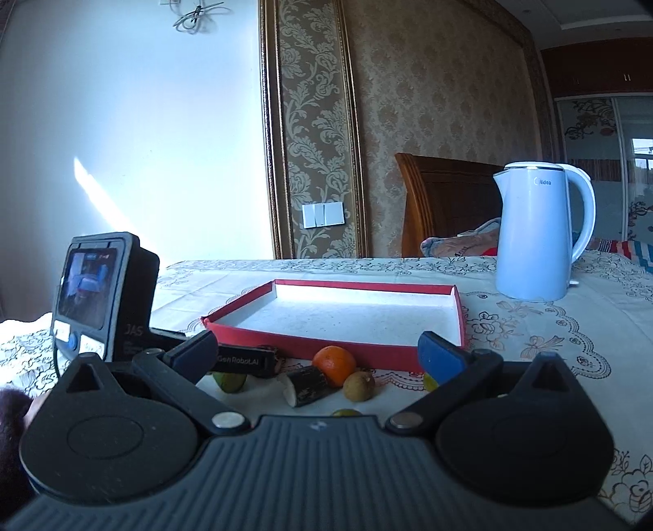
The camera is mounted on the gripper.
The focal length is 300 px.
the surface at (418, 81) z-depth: 54.3 in.
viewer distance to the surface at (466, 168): 60.1 in.
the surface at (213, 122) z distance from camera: 39.2 in.
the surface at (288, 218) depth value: 43.9 in.
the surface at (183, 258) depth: 41.3 in.
